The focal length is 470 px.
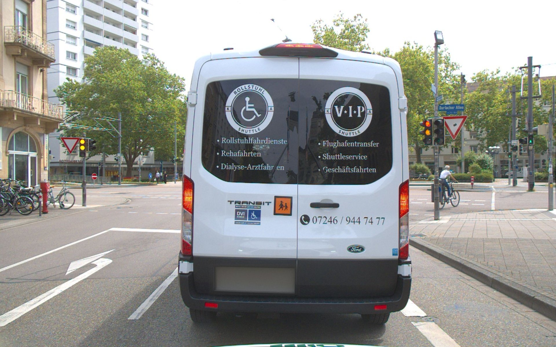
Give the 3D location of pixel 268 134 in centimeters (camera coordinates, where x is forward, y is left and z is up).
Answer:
(375, 11, 28)

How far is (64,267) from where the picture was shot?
780 cm

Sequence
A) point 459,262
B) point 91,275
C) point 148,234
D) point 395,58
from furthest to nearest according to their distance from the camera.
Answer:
1. point 148,234
2. point 459,262
3. point 91,275
4. point 395,58

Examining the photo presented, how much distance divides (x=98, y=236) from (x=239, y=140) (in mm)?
9352

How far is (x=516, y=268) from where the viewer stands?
22.5 ft

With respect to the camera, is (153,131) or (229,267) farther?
(153,131)

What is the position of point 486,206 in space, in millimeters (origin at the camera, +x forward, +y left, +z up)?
(19533, -8516, -1444)

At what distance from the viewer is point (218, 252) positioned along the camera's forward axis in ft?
12.2

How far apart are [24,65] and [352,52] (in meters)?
29.0

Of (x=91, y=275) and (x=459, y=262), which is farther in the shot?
(x=459, y=262)

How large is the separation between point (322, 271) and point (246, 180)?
92 centimetres

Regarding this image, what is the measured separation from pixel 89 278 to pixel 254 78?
14.6 ft

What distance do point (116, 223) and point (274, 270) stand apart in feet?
40.6

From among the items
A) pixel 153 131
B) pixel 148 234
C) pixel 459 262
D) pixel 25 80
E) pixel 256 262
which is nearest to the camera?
pixel 256 262

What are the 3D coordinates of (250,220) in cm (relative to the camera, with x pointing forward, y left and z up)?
(375, 25, -38)

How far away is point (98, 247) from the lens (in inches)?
394

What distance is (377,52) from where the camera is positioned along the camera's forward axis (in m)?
3.97

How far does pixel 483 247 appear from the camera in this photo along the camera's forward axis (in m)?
8.79

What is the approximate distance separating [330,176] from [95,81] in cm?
7964

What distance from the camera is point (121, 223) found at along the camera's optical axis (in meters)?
14.8

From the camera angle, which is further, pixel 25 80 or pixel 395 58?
pixel 25 80

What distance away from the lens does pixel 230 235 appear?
3.69 meters

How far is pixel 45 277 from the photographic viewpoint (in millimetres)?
7088
